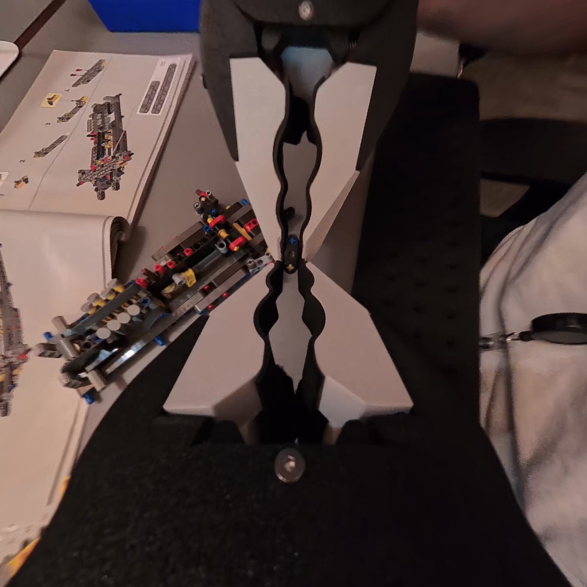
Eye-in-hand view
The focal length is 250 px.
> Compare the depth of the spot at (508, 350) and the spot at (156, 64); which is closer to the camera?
The spot at (508, 350)
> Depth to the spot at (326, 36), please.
10.5 cm
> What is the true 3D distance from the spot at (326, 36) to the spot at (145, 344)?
22.2 cm
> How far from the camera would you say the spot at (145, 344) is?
19.9 cm
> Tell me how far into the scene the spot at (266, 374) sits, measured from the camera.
7.4 cm
